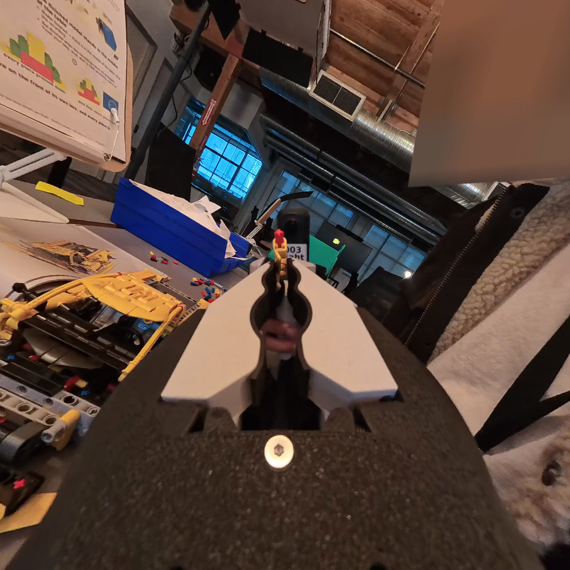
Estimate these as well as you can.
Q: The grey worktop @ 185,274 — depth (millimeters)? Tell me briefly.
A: The grey worktop @ 185,274 is at a depth of 503 mm.
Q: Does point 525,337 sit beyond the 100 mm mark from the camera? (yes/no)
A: Yes
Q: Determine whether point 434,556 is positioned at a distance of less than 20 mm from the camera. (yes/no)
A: No
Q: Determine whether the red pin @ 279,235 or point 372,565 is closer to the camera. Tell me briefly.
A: Depth-wise, of the red pin @ 279,235 and point 372,565, the nearer is point 372,565.
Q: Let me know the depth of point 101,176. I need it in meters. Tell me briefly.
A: From where the picture was taken, point 101,176 is about 4.008 m away.
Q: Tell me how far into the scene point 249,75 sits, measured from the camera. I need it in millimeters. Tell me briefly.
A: In camera coordinates, point 249,75 has a depth of 4521 mm.
